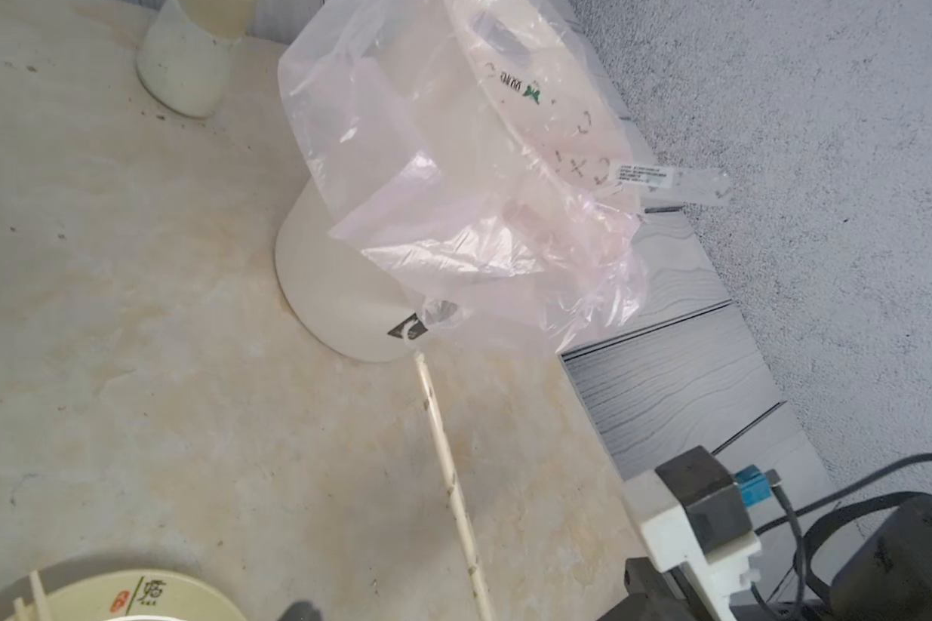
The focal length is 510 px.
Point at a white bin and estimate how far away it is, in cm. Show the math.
Location: (330, 287)
Endpoints: (281, 225), (401, 357)
Size in the image = √((401 - 281)² + (357 - 225)²) = 178 px
Physical size ≈ 13.9 cm
Depth = focal length × physical size / size in the image = 510 × 13.9 / 178 = 39.8 cm
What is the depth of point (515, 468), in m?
0.532
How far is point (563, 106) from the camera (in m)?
0.382
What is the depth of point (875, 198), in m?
0.522
